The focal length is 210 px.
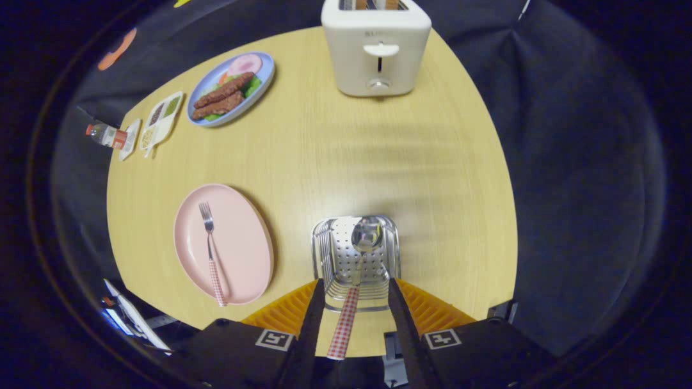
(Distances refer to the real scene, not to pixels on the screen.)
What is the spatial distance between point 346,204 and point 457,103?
269 millimetres

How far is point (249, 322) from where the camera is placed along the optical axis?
0.075 m

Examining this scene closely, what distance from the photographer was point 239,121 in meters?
0.308

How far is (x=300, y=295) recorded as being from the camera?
11.7 centimetres

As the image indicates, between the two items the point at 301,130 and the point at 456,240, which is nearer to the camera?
the point at 456,240

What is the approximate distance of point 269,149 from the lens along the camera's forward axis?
0.967 feet

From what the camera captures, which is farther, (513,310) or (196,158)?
(196,158)

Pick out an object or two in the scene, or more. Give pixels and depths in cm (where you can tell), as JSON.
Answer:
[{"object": "light wooden worktop", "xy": [357, 157], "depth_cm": 28.1}, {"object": "red-and-white checked handle", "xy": [350, 297]}, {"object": "perforated wall", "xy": [344, 249], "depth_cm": 24.9}, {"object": "oval pink plate", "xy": [223, 244], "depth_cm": 27.1}]

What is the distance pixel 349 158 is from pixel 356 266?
0.541 ft

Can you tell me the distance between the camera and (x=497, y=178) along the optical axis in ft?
0.835

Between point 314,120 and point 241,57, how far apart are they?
27.1 centimetres

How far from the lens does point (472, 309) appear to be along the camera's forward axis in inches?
8.41

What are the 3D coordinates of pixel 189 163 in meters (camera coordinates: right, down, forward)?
(-0.303, -0.067, 0.306)

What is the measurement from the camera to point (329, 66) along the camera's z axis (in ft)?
1.011

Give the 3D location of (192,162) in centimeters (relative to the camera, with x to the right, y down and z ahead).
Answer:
(-29.5, -6.9, 30.6)

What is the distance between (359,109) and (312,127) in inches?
3.10

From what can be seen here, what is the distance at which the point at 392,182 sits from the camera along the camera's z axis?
270 mm

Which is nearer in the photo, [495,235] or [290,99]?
[495,235]
